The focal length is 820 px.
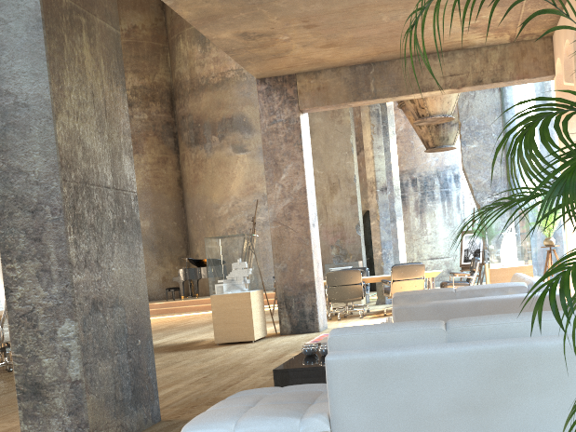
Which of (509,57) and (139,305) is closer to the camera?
(139,305)

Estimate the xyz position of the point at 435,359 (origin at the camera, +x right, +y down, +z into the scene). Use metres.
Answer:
(0.61, 0.60, 3.36)

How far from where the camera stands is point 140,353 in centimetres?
556

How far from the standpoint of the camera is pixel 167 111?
1130 inches

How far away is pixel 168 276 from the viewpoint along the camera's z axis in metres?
27.9

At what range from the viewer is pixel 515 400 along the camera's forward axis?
10.8 ft

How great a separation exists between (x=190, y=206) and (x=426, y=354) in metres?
24.8

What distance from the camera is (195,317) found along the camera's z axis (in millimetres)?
20044

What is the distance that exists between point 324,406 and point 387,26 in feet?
24.9

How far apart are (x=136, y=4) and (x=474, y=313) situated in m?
24.1

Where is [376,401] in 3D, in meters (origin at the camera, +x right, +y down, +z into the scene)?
(0.38, 0.79, 3.40)

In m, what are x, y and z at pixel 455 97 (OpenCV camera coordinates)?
(3.29, -2.30, 16.42)

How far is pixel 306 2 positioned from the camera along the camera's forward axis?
9.22 metres

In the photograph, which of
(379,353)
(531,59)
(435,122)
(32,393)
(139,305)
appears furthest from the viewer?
(435,122)

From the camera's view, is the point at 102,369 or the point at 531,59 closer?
the point at 102,369

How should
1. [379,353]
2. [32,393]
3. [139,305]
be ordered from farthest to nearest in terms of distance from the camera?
[139,305] → [32,393] → [379,353]

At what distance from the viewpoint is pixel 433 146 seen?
21.1 metres

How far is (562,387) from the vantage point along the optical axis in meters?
3.24

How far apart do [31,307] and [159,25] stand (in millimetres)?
25245

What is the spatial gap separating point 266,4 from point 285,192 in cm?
377

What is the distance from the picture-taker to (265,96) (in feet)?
41.1

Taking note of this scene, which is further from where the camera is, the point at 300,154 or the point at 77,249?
the point at 300,154

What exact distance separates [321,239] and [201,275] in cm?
691
